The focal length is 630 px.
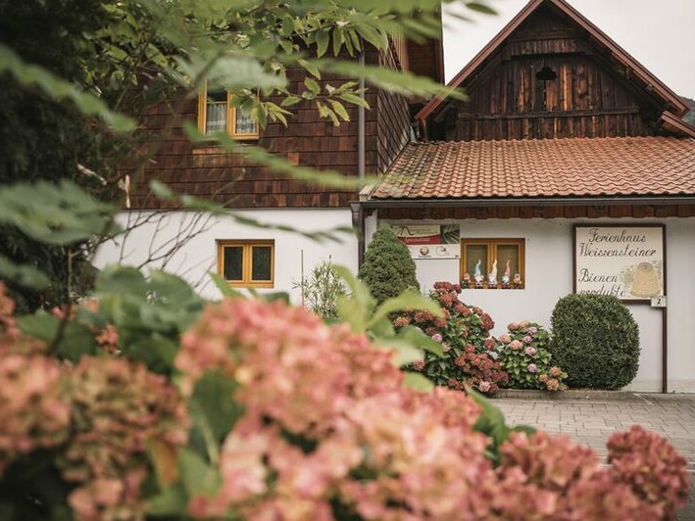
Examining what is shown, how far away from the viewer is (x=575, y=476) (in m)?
1.14

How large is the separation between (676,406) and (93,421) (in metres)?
9.52

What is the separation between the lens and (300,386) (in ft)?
2.28

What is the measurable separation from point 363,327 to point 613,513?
0.55 metres

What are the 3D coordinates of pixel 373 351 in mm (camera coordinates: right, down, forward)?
(44, 150, 1039)

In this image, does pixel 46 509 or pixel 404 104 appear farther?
pixel 404 104

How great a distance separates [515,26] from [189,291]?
12918 mm

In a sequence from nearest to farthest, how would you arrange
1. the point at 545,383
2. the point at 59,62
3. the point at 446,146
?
the point at 59,62, the point at 545,383, the point at 446,146

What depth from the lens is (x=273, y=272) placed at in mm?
10723

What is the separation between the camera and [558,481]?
43.0 inches

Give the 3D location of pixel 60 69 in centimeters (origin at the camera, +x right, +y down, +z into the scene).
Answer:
(-72, -48, 154)

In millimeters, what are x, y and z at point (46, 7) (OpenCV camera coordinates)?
(-766, -645, 1570)

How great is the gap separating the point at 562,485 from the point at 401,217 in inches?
374

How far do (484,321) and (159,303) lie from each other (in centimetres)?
891

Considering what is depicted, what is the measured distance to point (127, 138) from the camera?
2037 millimetres

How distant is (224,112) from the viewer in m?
11.2

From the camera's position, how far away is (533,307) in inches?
405

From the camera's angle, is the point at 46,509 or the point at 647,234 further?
the point at 647,234

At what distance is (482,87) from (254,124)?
5.03 meters

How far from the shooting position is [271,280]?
10730mm

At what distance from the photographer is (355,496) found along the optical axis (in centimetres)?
75

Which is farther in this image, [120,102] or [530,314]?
[530,314]

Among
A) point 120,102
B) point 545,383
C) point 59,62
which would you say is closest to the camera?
point 59,62
